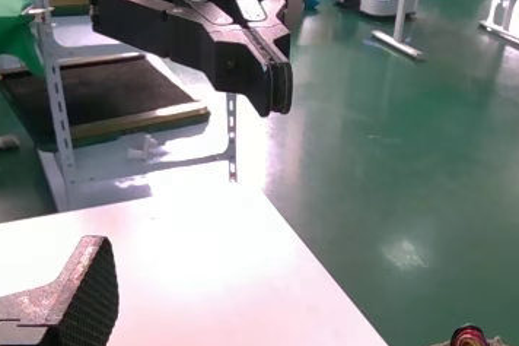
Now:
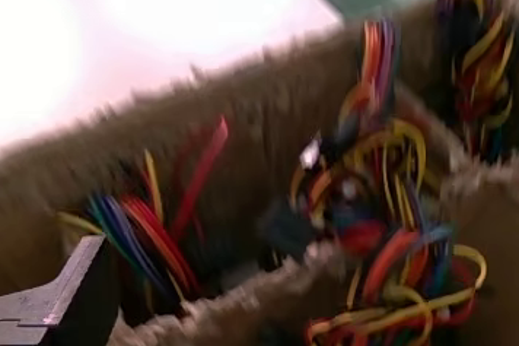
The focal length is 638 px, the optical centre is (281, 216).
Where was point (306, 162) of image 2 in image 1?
out of view
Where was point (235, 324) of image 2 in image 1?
out of view
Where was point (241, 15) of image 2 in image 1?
[273, 295]
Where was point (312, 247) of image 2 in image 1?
out of view
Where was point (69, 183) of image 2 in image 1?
out of view
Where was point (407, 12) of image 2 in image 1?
out of view
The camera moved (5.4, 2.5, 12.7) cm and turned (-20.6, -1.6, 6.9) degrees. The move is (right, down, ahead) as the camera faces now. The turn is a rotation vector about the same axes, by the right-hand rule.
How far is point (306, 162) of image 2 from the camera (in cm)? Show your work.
In image 1: out of view, so can't triangulate
Estimated depth ≈ 28.2 cm
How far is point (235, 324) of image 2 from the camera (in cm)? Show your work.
In image 1: out of view, so can't triangulate
Estimated depth ≈ 26.6 cm
